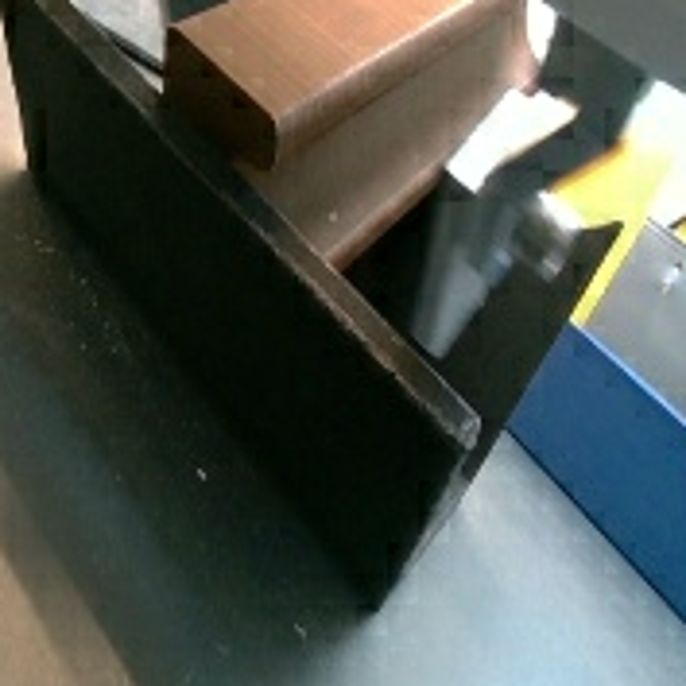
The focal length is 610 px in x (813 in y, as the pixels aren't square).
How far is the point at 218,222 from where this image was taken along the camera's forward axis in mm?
98

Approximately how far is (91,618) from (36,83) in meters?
0.093

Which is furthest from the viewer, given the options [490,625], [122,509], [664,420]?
[664,420]

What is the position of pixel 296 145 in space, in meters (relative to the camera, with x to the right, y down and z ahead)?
(-0.012, -0.037, 0.149)

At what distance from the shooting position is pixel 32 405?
3.54 inches

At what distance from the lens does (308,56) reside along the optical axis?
0.511 ft

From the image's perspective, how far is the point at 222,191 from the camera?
9.6cm

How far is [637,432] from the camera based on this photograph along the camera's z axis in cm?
28.1

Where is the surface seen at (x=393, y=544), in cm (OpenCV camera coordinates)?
(0.8, 2.5, 10.2)

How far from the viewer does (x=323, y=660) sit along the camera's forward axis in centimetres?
9.6

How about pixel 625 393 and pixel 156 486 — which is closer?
pixel 156 486

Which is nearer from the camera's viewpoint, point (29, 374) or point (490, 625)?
point (29, 374)

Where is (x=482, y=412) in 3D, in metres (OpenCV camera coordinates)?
(0.040, 0.015, 0.179)

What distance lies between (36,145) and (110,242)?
3.0cm

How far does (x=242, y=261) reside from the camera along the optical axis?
9.8cm

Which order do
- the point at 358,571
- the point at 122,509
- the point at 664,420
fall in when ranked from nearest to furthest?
the point at 122,509 → the point at 358,571 → the point at 664,420

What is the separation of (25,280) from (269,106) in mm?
63

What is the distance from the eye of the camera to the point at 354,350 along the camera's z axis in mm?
89

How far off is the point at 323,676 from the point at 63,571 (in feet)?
0.134

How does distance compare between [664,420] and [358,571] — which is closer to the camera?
[358,571]

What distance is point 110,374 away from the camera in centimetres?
11.0

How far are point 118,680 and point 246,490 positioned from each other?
47mm

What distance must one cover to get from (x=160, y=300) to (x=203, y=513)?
0.039 m
